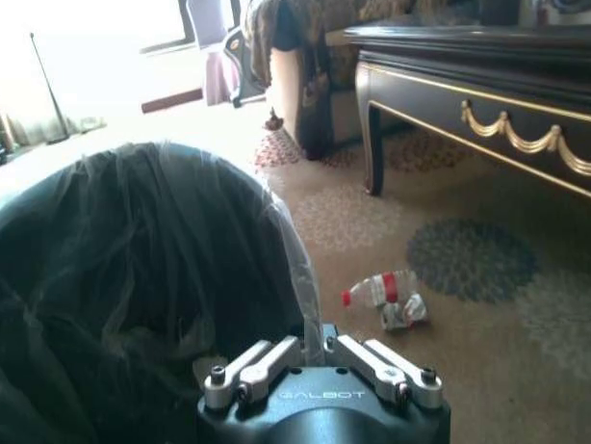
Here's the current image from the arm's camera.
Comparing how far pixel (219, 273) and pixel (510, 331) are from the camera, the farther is pixel (510, 331).
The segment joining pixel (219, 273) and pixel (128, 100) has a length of 404.6 centimeters.
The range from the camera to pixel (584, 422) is 57.6 centimeters.
